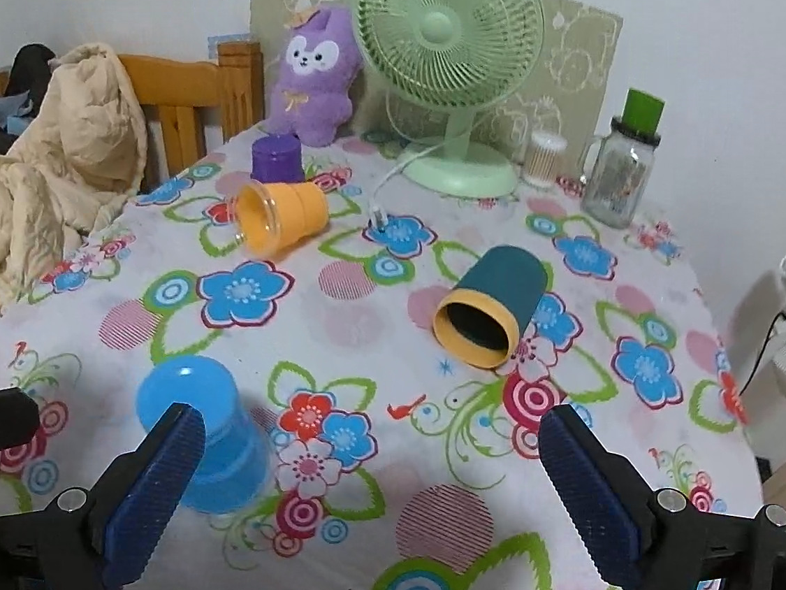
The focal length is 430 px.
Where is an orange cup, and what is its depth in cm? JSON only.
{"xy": [274, 216], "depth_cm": 36.1}
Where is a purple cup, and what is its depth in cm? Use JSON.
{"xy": [278, 162], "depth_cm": 41.9}
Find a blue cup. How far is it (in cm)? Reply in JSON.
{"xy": [232, 471], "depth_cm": 19.6}
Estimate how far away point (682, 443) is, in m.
0.26
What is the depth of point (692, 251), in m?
0.62
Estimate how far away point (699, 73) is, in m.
0.45
